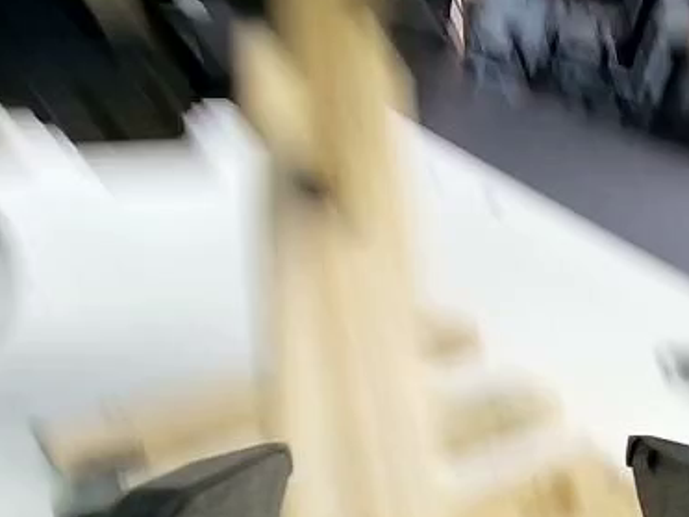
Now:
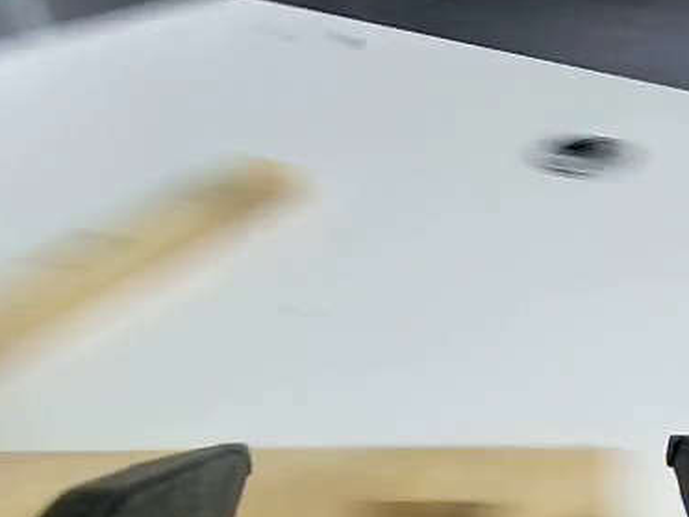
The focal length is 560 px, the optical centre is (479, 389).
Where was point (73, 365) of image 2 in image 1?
hidden
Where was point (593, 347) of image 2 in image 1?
out of view
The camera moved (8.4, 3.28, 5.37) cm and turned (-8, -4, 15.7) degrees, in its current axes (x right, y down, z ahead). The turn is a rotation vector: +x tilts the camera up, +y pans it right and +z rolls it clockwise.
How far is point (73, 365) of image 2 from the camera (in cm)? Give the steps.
Same point in image 1: hidden, so can't triangulate
Depth by eye ~ 22.8 cm
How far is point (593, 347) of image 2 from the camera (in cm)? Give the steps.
Same point in image 1: out of view, so can't triangulate
Depth by eye ~ 22.6 cm
